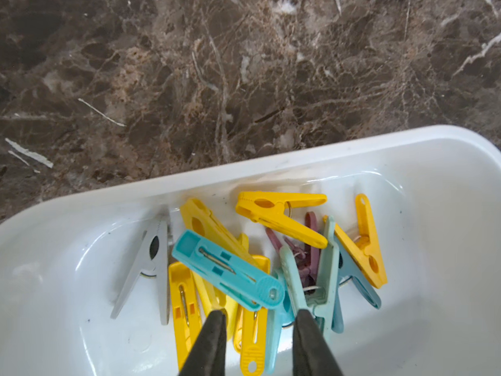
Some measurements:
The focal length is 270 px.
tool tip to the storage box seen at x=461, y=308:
15 centimeters
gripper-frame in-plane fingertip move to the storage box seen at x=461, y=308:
13 centimeters to the right and 6 centimeters down
